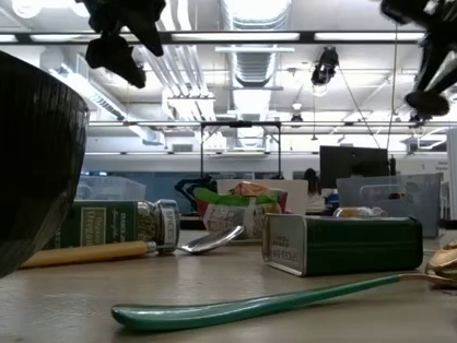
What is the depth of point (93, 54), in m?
0.518
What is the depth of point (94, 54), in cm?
51.9
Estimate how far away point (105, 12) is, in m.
0.482
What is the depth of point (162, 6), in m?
0.523
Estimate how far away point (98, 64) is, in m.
0.524
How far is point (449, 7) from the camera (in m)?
0.409
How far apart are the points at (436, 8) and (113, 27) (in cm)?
42.5
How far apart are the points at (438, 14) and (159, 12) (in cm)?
38.0
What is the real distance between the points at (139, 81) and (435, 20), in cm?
38.6
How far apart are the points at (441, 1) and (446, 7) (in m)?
0.015
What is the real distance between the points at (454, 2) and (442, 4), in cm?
2.6
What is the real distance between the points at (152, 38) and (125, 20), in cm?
3.7
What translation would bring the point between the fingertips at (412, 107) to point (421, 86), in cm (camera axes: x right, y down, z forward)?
0.0, -2.0, -2.1
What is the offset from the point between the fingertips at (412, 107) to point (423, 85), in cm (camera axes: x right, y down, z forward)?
0.2, -2.1, -2.3
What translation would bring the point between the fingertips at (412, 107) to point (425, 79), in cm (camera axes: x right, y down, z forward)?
0.2, -2.7, -2.7
